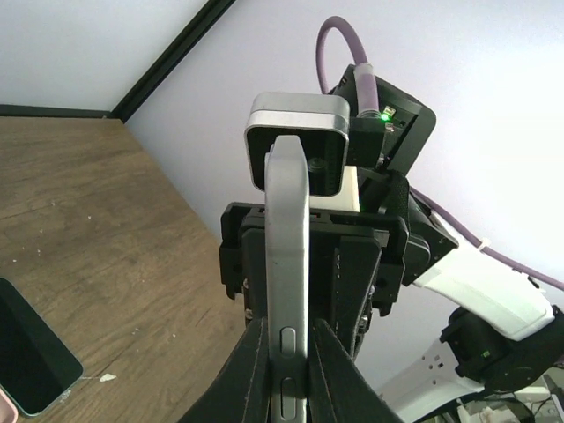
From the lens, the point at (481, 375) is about 39.2 centimeters away.
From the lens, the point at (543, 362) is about 36.3 centimeters away.
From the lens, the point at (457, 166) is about 70.6 centimeters away.
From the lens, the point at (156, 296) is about 55.9 centimeters away.
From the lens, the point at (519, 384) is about 38.0 centimeters away.
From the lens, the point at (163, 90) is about 81.5 centimeters away.
